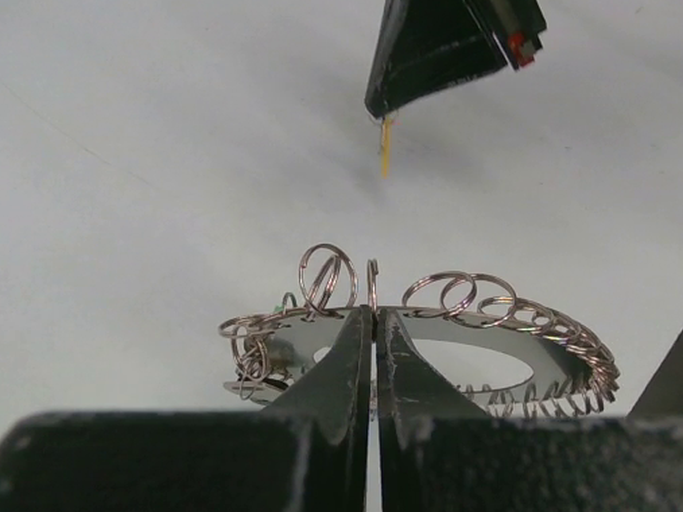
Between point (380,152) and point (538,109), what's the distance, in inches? 5.3 in
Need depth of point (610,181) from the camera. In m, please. 0.386 m
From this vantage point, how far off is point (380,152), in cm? 42.4 cm
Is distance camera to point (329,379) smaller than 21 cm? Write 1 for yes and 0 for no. 1
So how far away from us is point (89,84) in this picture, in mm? 496 mm
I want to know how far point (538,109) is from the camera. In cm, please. 42.1 cm
